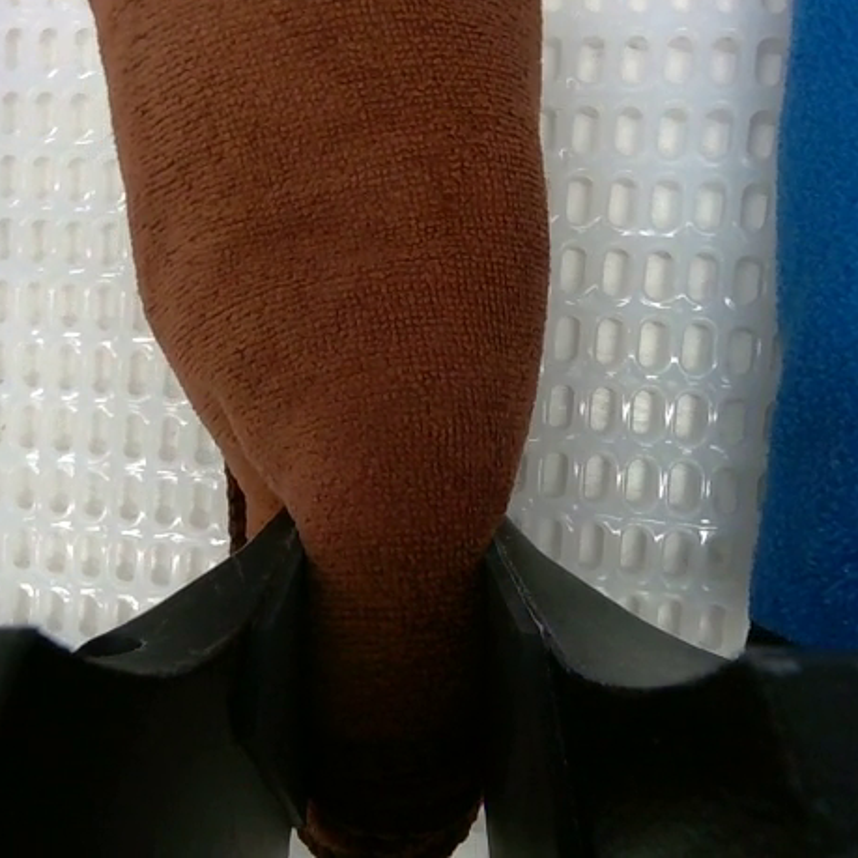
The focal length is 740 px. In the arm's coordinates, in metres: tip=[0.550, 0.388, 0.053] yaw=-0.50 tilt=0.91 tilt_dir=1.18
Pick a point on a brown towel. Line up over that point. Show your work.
Brown towel: pixel (326, 118)
Where the gripper would land: (395, 509)
Gap right in the image ≈ -0.004 m
Gap up in the image ≈ 0.061 m
Image right, in the arm's axes = (cos(yaw), sin(yaw)) = (cos(-0.50), sin(-0.50)) = (0.878, -0.479)
Image up, in the arm's axes = (-sin(yaw), cos(yaw)) = (0.479, 0.878)
Move = gap right × image right + gap up × image up = -0.004 × (0.878, -0.479) + 0.061 × (0.479, 0.878) = (0.026, 0.055) m
Target = tip + move = (0.550, 0.388) + (0.026, 0.055) = (0.576, 0.443) m
Length of the move = √(0.026² + 0.055²) = 0.061 m
Lined up already (within 0.02 m)? 0.061 ≥ 0.02, so no
